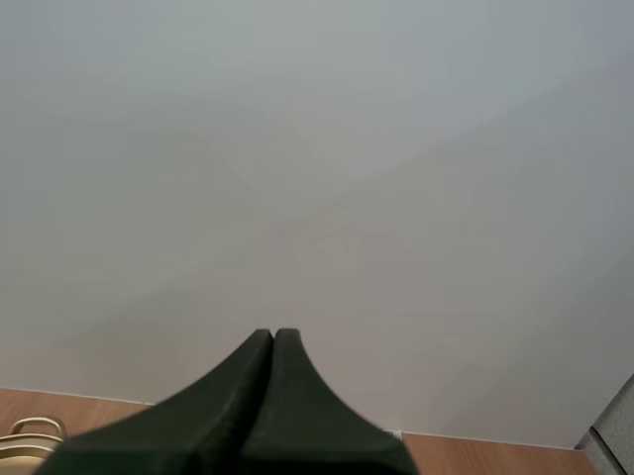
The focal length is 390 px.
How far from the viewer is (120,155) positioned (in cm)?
34.3

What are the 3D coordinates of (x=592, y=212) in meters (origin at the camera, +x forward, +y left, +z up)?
(0.361, -0.259, 0.028)

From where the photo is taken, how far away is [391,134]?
32.7 centimetres

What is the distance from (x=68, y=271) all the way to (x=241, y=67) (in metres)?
0.291

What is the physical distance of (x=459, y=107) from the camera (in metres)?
0.315

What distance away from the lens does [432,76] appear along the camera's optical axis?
30.3 cm

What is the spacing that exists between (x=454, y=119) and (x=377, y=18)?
0.331 ft

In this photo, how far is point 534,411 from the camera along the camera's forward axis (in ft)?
1.663

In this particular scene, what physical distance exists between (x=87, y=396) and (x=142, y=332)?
6.22 inches

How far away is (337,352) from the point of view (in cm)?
46.0

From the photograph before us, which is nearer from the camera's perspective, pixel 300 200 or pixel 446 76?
pixel 446 76

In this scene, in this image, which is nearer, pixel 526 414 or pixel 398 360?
pixel 398 360

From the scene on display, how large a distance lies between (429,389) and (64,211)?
1.519 feet

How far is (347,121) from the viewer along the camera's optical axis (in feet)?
1.057

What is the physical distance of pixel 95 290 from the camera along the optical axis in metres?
0.424

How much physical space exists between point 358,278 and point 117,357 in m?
0.321

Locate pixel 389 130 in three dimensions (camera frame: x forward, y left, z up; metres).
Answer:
(0.325, -0.059, 0.095)

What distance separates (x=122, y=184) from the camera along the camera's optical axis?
35.8 centimetres

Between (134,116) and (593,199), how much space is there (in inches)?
16.53

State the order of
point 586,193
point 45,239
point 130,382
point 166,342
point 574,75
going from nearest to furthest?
point 574,75 → point 586,193 → point 45,239 → point 166,342 → point 130,382

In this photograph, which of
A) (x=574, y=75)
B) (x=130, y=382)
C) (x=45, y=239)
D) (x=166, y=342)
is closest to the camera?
(x=574, y=75)

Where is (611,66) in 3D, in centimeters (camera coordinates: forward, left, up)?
(29.8, -22.8, 13.7)

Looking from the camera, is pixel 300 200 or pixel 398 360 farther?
pixel 398 360
